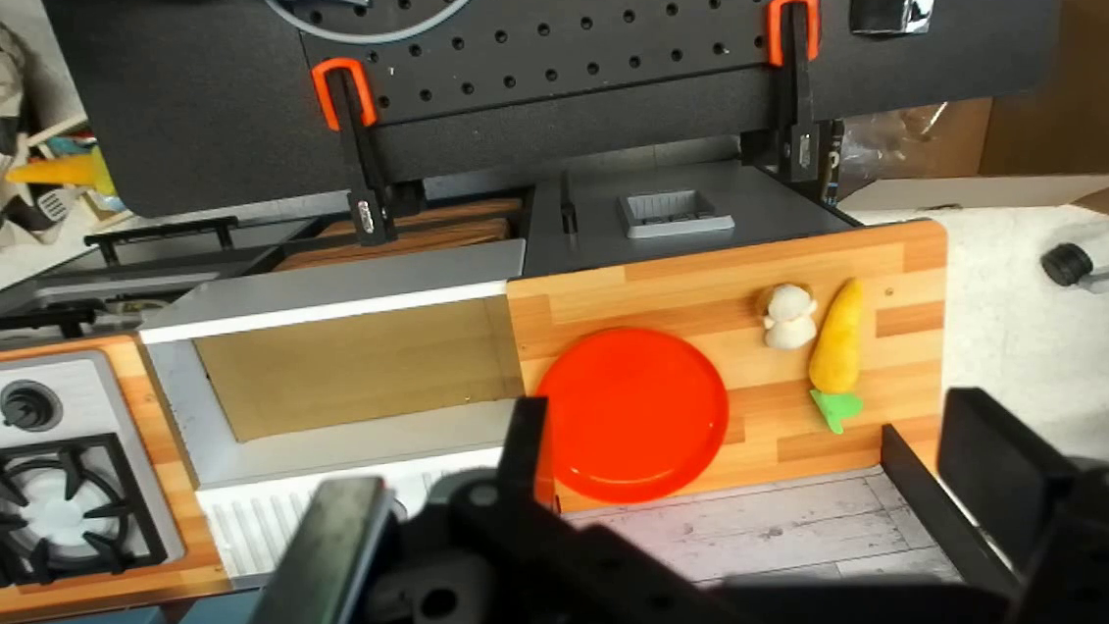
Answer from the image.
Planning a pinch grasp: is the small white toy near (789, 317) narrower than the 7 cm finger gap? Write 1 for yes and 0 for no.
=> 1
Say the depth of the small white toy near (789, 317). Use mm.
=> About 628 mm.
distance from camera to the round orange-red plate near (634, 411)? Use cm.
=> I'd say 69.1 cm.
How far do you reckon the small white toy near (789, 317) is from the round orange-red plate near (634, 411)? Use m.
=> 0.173 m
